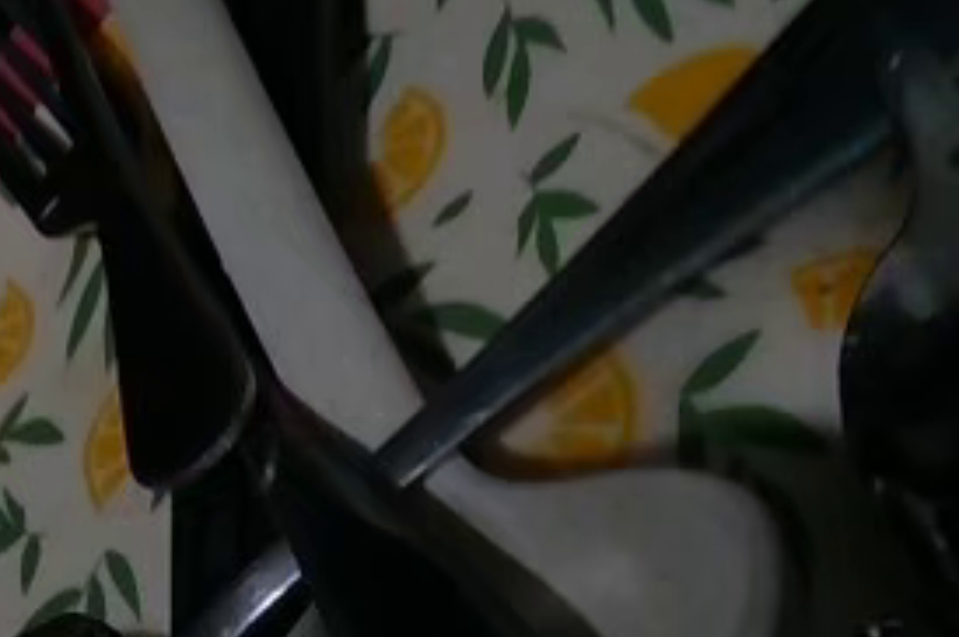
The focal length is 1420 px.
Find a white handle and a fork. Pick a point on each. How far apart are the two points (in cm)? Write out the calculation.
White handle: at (278, 243), depth ≈ 16.9 cm
Fork: at (183, 365), depth ≈ 16.6 cm
Difference in the image plane ≈ 1.8 cm
Depth difference = 16.9 - 16.6 = 0.3 cm
Straight-line distance = sqrt(difference in the image plane^2 + depth difference^2) = sqrt(1.8^2 + 0.3^2) = 1.8 cm
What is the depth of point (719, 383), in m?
0.144
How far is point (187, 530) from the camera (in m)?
0.165
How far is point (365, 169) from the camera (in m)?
0.185
